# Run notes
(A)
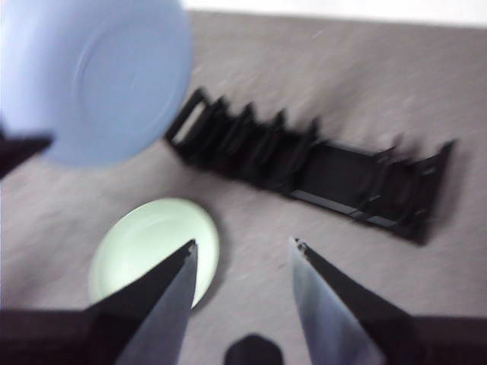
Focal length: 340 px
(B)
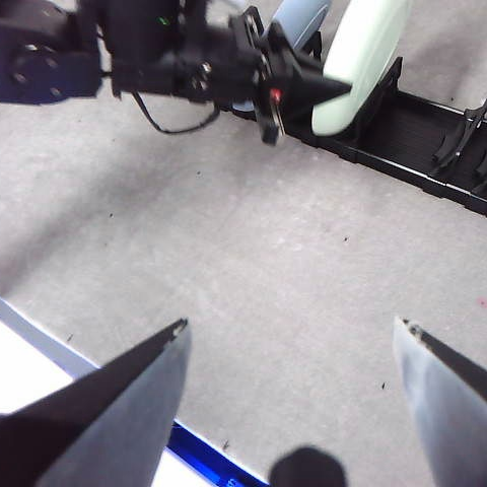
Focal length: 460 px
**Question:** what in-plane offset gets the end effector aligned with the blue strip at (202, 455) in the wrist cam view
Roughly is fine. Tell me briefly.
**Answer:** It needs 0.10 m left and 0.28 m down.

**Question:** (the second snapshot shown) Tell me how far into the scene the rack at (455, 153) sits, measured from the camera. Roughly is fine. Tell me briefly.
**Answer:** Somewhere near 0.51 m.

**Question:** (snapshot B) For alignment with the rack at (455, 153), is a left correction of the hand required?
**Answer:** No.

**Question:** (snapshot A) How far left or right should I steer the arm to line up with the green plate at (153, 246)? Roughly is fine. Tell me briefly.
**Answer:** 0.15 m left to line up with the green plate at (153, 246).

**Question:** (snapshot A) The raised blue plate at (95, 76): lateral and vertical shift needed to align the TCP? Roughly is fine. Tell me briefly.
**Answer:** Go 0.13 m left and 0.05 m up.

